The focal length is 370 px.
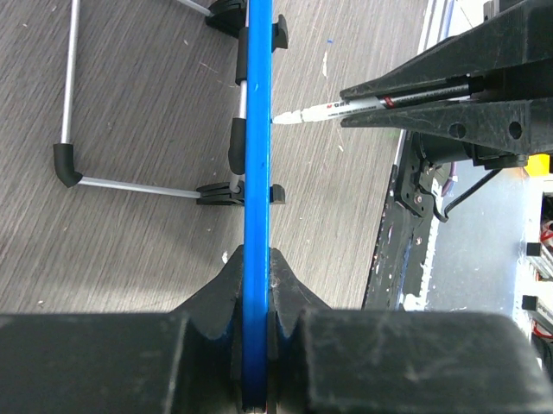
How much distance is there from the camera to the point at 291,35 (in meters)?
0.36

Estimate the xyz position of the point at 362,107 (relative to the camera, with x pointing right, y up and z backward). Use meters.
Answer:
(0.053, 0.062, -0.234)

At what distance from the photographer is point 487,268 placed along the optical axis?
2.160 ft

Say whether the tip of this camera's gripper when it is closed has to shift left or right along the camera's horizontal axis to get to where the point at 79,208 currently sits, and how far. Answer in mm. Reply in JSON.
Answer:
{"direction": "left", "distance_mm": 115}

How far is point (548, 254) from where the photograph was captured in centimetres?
81.7

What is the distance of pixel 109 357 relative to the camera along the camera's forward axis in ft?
0.10

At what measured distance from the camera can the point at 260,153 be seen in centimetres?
8.6

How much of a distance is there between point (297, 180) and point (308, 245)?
0.06 meters

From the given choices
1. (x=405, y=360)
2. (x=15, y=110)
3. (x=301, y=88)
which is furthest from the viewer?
(x=301, y=88)

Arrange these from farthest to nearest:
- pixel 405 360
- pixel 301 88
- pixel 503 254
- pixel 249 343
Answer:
pixel 503 254, pixel 301 88, pixel 249 343, pixel 405 360

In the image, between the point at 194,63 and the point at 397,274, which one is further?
the point at 397,274

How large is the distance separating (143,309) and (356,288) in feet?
0.79

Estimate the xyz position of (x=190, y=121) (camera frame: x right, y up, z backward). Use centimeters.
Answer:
(-6.6, 6.6, -28.4)

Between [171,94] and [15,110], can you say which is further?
[171,94]

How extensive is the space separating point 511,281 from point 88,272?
768 mm

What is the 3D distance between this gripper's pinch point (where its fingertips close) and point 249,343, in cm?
6.8

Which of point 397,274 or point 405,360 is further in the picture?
point 397,274

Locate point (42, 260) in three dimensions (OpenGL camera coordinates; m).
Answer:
(-0.138, -0.032, -0.213)

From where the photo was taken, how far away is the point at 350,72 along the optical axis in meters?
0.43

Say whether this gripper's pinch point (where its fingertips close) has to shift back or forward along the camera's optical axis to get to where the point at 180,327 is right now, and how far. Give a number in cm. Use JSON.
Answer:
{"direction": "back", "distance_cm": 11.5}

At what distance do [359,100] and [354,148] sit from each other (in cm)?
19.3

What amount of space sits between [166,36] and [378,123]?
0.17m

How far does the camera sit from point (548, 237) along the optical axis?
11.358 feet

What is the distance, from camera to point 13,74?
0.21m

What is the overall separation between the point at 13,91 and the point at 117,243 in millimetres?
108

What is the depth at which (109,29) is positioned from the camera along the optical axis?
24.6cm

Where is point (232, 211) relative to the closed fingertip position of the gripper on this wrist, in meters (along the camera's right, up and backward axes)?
(-0.028, 0.015, -0.157)
